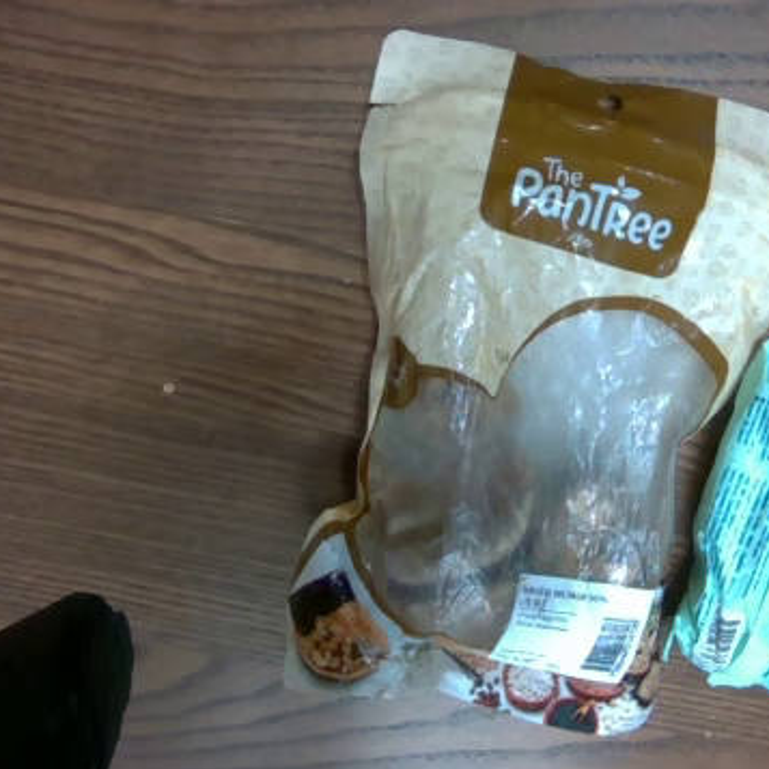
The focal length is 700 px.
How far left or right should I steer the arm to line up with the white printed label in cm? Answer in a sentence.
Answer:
Taken left-right from the claw, the white printed label is located 4.3 cm right.
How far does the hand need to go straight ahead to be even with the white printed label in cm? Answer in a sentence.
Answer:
The fingertips would come level with the white printed label after a forward move of 10.2 cm.
